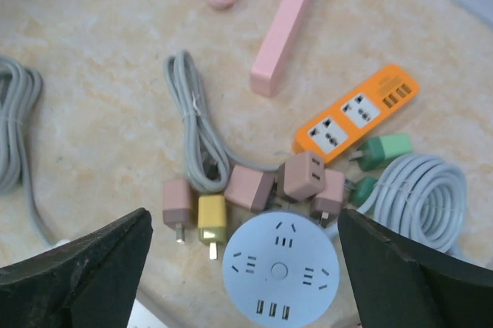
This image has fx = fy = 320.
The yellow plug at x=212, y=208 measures 0.03 meters across.
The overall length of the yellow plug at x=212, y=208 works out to 0.06 meters.
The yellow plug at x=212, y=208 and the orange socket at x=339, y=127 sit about 0.16 meters from each other.
